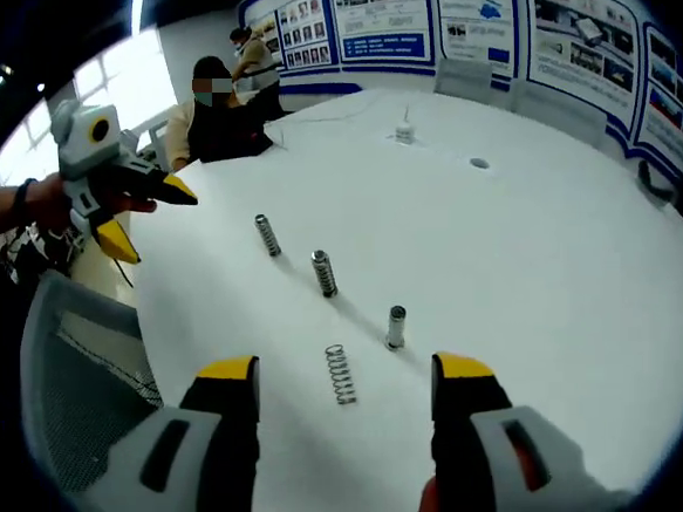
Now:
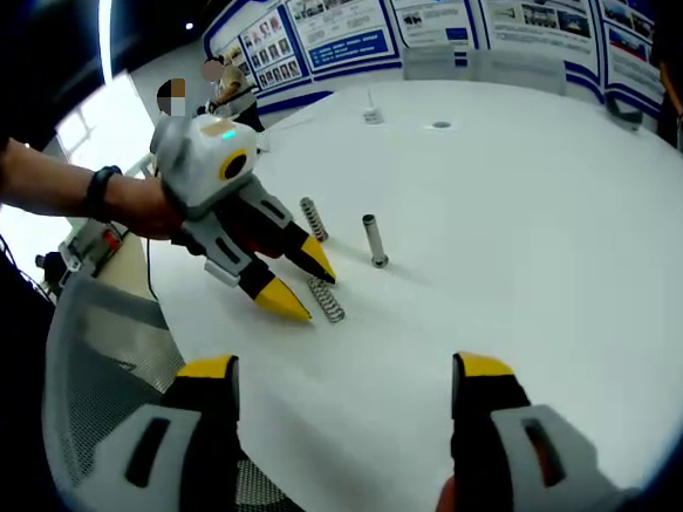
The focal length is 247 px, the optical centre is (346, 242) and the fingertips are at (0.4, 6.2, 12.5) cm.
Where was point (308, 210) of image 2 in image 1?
[321, 267]
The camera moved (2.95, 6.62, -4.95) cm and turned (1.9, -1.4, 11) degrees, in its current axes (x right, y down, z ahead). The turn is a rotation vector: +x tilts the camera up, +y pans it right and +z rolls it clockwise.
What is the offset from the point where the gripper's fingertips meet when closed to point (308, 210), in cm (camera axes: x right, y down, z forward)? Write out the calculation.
Match in image 1: (321, 267)
Lens distortion: small
With the camera's turn undone = (321, 267) rotated by (-1.9, 1.4, -11) degrees = (333, 279)
Shift in y = 279 − 210 = 69 px
Pixels from centre = 279 − 242 = 37 px
Depth = (focal length × move down − pixels from centre × move ahead) / shift = (247 × 6.62 − 37 × (-4.95)) / 69 = (1635.14 − (-183.15)) / 69 = 1818.29 / 69 = 26.4 cm
Right of the camera = (x − centre x) × depth / focal length = (308 − 346) × 26.4 / 247 = -4.1 cm
Down from the camera = (y − centre y) × depth / focal length = (210 − 242) × 26.4 / 247 = -3.4 cm
From the fingertips = (right, down, depth) − fingertips = (-4.1, -3.4, 26.4) − (0.4, 6.2, 12.5) = (-4.5, -9.6, 13.9) cm
Is that point where the fingertips would close? no
